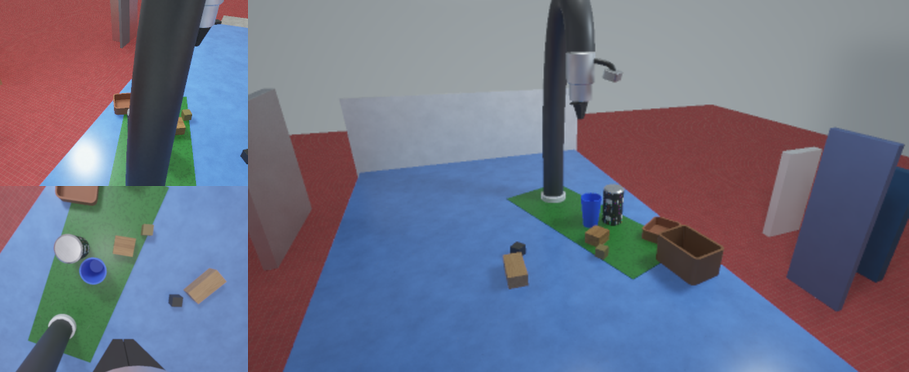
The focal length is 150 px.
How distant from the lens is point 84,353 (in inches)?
20.70

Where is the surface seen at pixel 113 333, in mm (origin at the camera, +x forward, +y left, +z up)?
(520, 38, -190)

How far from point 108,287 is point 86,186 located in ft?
0.973

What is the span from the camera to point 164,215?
448mm

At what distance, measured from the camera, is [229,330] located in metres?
0.553

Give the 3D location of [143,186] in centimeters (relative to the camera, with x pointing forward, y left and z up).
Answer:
(42.2, -5.0, 25.4)

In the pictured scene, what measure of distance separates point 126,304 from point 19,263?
0.364 m

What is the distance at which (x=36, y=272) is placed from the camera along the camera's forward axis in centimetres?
44.9

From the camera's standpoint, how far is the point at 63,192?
40.2 centimetres

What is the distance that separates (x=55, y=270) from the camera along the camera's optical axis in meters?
0.450

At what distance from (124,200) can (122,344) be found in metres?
0.412

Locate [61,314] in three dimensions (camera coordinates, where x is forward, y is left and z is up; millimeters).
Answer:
(482, 211, -120)

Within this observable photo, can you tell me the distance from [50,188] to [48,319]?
406 mm

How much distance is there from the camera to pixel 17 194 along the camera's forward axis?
97.7 centimetres

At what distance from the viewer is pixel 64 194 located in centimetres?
40.4

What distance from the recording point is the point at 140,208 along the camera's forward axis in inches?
17.09
